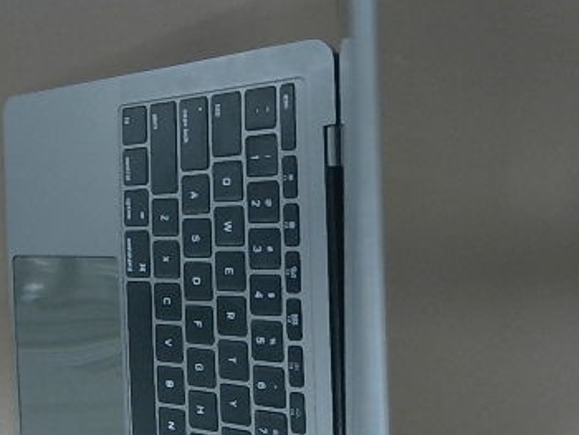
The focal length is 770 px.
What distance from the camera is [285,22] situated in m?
0.389

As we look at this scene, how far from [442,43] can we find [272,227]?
0.476 ft

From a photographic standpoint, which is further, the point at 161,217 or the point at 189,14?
the point at 189,14

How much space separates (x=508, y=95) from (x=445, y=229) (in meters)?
0.071

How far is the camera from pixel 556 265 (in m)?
0.373

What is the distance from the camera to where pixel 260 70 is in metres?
0.298

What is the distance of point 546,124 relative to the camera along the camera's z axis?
1.208ft

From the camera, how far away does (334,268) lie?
0.273 metres

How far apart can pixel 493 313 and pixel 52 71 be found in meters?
0.264

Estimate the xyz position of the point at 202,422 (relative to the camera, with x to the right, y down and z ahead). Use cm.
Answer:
(-3.6, 8.6, 31.9)

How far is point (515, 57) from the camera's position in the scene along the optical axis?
368 millimetres

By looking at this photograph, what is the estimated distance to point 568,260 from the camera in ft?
1.217

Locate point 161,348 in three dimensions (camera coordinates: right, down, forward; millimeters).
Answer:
(-56, 57, 334)

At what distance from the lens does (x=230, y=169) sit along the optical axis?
307 mm

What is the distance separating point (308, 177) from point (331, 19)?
0.135 m

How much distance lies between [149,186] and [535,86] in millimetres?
188

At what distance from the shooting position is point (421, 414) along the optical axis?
39.5 cm

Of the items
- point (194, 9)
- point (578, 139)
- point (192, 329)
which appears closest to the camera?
point (192, 329)

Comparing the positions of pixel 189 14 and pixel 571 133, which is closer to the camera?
pixel 571 133

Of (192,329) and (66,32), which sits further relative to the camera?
(66,32)

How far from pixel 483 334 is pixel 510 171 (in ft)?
0.273

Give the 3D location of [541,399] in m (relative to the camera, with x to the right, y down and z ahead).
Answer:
(0.127, 0.092, 0.379)

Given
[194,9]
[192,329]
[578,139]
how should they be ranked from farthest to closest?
[194,9] → [578,139] → [192,329]
